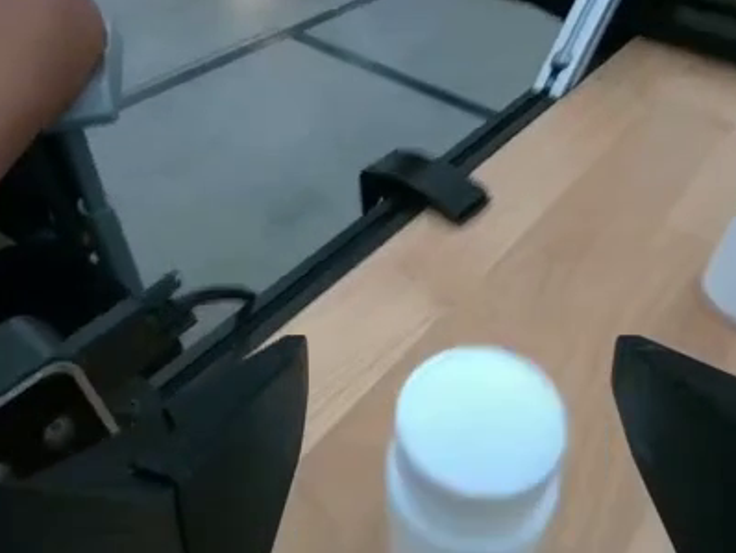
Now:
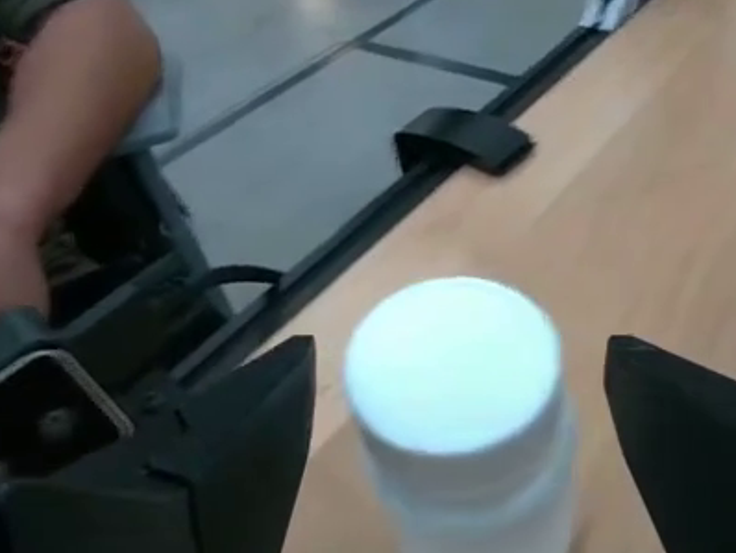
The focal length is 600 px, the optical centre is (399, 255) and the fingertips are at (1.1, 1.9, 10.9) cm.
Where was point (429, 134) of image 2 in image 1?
[393, 174]
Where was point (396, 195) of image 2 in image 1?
[363, 230]
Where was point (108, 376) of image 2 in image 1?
[105, 388]
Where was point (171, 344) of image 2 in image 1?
[157, 358]
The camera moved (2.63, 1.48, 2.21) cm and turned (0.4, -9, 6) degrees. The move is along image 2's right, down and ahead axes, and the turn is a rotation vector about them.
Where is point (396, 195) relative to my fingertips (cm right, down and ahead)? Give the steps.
Match in image 1: (363, 230)
Lens distortion: small
Corrected for the turn = (363, 230) rotated by (-0.4, 9, -6) degrees = (455, 233)
Disparity in x = 455 - 396 = 59 px
Pixels from centre = 455 - 399 = 56 px
Depth = (focal length * move right - pixels from centre * move ahead) / disparity = (600 * 2.63 - 56 * 2.21) / 59 = (1578 - 123.76) / 59 = 1454.24 / 59 = 24.6 cm
Right of the camera = (x - centre x) * depth / focal length = (396 - 399) * 24.6 / 600 = -0.1 cm
Down from the camera = (y - centre y) * depth / focal length = (195 - 255) * 24.6 / 600 = -2.5 cm
Offset = (right, down, depth) - fingertips = (-0.1, -2.5, 24.6) - (1.1, 1.9, 10.9) = (-1.2, -4.4, 13.7) cm
If I closed now, would that point be between the fingertips? no
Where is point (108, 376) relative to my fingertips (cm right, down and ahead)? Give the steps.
Match in image 1: (105, 388)
Lens distortion: small
Corrected for the turn = (105, 388) rotated by (-0.4, 9, -6) degrees = (228, 408)
Disparity in x = 228 - 108 = 120 px
Pixels from centre = 228 - 399 = -171 px
Depth = (focal length * move right - pixels from centre * move ahead) / disparity = (600 * 2.63 - (-171) * 2.21) / 120 = (1578 - (-377.91)) / 120 = 1955.91 / 120 = 16.3 cm
Right of the camera = (x - centre x) * depth / focal length = (108 - 399) * 16.3 / 600 = -7.9 cm
Down from the camera = (y - centre y) * depth / focal length = (376 - 255) * 16.3 / 600 = 3.3 cm
Offset = (right, down, depth) - fingertips = (-7.9, 3.3, 16.3) - (1.1, 1.9, 10.9) = (-9.0, 1.4, 5.4) cm
If I closed now, would that point be between the fingertips? no
